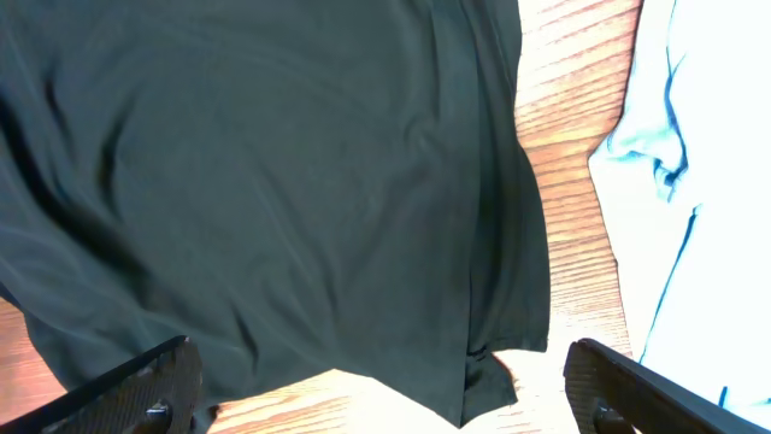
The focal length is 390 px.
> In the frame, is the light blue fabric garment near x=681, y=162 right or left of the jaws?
right
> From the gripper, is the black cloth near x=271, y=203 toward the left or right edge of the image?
left
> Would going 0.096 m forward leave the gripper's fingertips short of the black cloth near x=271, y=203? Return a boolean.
True
